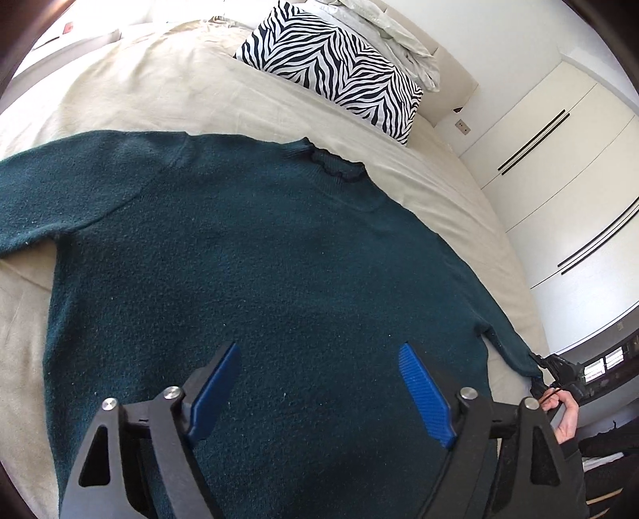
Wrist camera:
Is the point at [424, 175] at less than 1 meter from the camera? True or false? True.
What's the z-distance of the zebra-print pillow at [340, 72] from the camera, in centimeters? 52.6
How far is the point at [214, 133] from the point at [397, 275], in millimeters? 277
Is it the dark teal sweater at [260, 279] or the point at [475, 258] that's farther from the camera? point at [475, 258]
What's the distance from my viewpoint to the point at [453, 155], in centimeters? 112.3
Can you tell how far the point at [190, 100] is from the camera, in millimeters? 251
